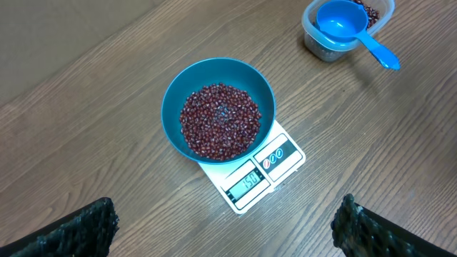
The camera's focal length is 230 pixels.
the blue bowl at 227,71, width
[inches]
6.6

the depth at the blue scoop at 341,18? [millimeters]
447

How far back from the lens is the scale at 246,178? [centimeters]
38.8

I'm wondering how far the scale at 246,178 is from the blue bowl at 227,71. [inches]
7.2

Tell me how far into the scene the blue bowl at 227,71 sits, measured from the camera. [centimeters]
38.5

